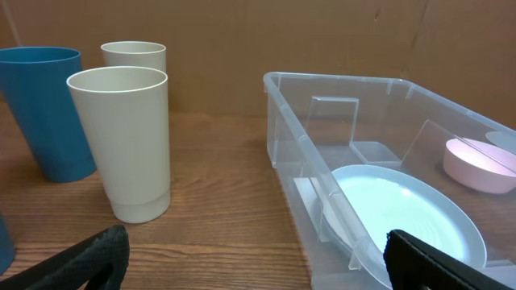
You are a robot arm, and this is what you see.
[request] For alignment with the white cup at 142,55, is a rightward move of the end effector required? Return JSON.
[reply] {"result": false}
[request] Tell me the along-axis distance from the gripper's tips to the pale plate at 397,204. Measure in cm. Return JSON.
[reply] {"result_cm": 20.8}
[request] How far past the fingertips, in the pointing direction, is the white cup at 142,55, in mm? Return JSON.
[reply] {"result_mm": 307}
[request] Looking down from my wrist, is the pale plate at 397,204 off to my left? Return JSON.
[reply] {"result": false}
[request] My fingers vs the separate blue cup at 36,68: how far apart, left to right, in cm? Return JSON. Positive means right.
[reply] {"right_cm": -23.9}
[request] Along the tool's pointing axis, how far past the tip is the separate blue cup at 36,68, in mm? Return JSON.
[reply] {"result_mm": 215}
